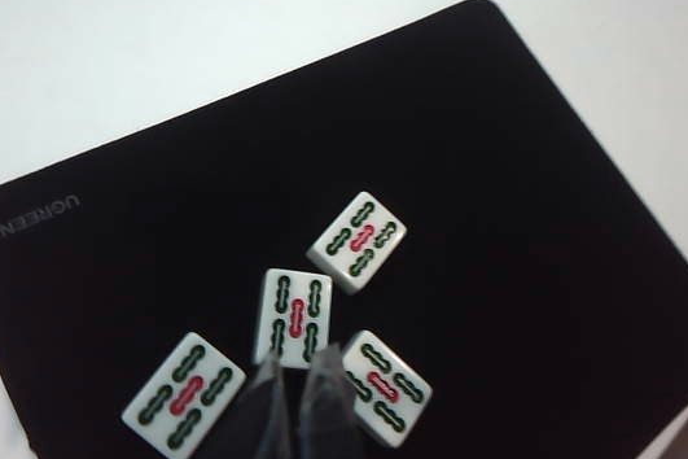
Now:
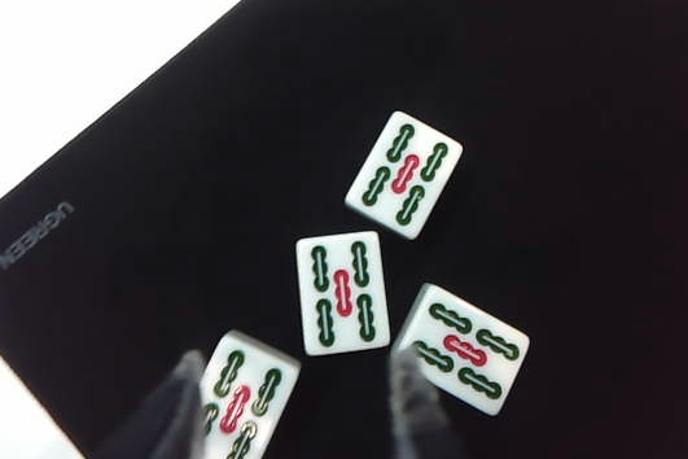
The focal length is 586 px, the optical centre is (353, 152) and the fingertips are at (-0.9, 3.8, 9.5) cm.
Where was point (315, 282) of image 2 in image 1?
[276, 304]
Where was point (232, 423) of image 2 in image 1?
[181, 407]
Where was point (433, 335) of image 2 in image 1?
[360, 368]
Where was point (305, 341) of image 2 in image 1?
[256, 351]
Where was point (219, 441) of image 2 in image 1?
[166, 420]
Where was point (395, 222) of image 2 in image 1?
[348, 272]
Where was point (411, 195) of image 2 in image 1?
[364, 254]
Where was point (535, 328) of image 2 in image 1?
[439, 382]
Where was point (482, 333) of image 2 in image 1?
[397, 376]
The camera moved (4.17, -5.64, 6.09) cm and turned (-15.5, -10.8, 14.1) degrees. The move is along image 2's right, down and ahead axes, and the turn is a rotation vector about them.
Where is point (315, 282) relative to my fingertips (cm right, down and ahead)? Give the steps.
Same point in image 1: (276, 304)
Lens distortion: small
Corrected for the turn = (276, 304) rotated by (15.5, 10.8, -14.1) degrees = (406, 143)
Disparity in y = 143 - 282 = -139 px
Pixels from centre = 143 - 152 = -9 px
Depth = (focal length * move down - pixels from centre * move ahead) / disparity = (586 * (-5.64) - (-9) * 6.09) / (-139) = (-3305.04 - (-54.81)) / (-139) = -3250.23 / (-139) = 23.4 cm
Right of the camera = (x - centre x) * depth / focal length = (315 - 353) * 23.4 / 586 = -1.5 cm
Down from the camera = (y - centre y) * depth / focal length = (282 - 152) * 23.4 / 586 = 5.2 cm
Offset = (right, down, depth) - fingertips = (-1.5, 5.2, 23.4) - (-0.9, 3.8, 9.5) = (-0.6, 1.4, 13.9) cm
Would the fingertips close on that exact spot? no
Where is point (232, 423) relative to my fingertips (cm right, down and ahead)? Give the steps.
Same point in image 1: (181, 407)
Lens distortion: small
Corrected for the turn = (181, 407) rotated by (15.5, 10.8, -14.1) degrees = (346, 248)
Disparity in y = 248 - 423 = -175 px
Pixels from centre = 248 - 152 = 96 px
Depth = (focal length * move down - pixels from centre * move ahead) / disparity = (586 * (-5.64) - 96 * 6.09) / (-175) = (-3305.04 - 584.64) / (-175) = -3889.68 / (-175) = 22.2 cm
Right of the camera: about -4.5 cm
Down from the camera: about 10.2 cm
Offset = (right, down, depth) - fingertips = (-4.5, 10.2, 22.2) - (-0.9, 3.8, 9.5) = (-3.6, 6.4, 12.7) cm
Would the fingertips close on that exact spot? no
